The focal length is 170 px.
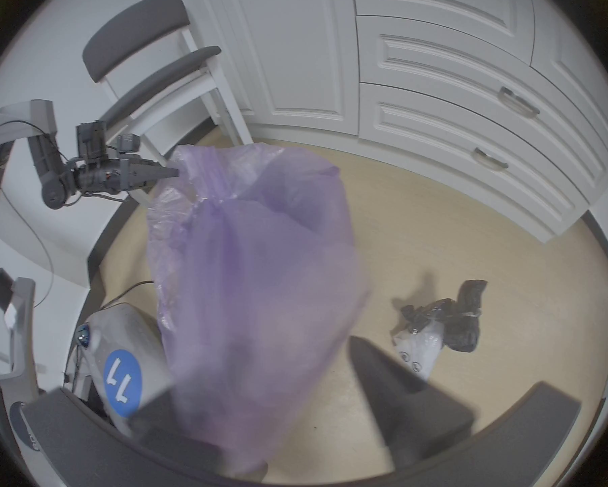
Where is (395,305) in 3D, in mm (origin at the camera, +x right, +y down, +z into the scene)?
(204, 135, 351)

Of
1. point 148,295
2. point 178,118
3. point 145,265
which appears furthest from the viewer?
point 178,118

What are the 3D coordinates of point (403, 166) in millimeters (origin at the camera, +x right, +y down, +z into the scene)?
(340, -263, 529)

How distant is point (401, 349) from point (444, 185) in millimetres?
526

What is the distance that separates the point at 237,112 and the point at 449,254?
64.2cm

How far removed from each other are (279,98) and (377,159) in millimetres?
417

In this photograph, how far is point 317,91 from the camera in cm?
44.8

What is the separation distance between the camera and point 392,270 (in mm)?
389

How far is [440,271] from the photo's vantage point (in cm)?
36.4

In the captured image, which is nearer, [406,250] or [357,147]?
[406,250]

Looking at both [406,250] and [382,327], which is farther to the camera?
[406,250]

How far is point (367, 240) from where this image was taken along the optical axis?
0.437m

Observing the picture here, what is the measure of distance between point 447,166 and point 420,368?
545 millimetres

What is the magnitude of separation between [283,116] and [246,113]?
20.2 centimetres

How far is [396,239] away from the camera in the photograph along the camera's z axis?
0.424 m

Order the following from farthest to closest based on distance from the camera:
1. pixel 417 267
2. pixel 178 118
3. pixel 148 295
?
1. pixel 178 118
2. pixel 148 295
3. pixel 417 267

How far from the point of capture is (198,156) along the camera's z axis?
0.219m

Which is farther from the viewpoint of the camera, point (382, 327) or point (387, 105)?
point (387, 105)

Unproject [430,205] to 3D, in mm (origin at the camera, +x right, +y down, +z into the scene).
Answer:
(380, -117, 456)

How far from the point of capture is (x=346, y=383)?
29.1 centimetres

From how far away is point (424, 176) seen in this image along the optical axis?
50.7cm

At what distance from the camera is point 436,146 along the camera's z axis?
395 mm

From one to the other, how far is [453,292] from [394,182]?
363 mm
